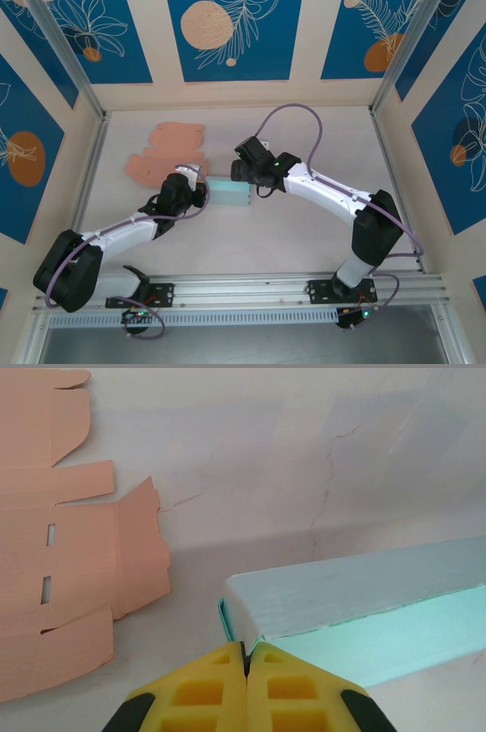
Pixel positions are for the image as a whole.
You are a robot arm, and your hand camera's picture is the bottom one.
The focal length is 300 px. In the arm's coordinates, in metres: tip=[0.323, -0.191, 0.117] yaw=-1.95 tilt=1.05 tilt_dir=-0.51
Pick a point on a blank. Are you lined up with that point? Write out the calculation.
Blank: pixel (60, 558)
Where the gripper would land if it went straight down: (248, 660)
Gap right in the picture: about -0.111 m
Gap up in the picture: about 0.087 m
Picture right, in the arm's axes = (cos(yaw), sin(yaw)) = (cos(-1.95), sin(-1.95)) = (-0.370, -0.929)
Picture up, in the arm's axes = (-sin(yaw), cos(yaw)) = (0.929, -0.370)
Move = gap right * picture right + gap up * picture up = -0.111 * (-0.370, -0.929) + 0.087 * (0.929, -0.370) = (0.122, 0.071) m
Goal = tip + move = (0.323, -0.191) + (0.122, 0.071) = (0.445, -0.120) m
Length of the move = sqrt(0.122^2 + 0.071^2) = 0.141 m
Lined up (within 0.02 m)? 0.141 >= 0.02, so no
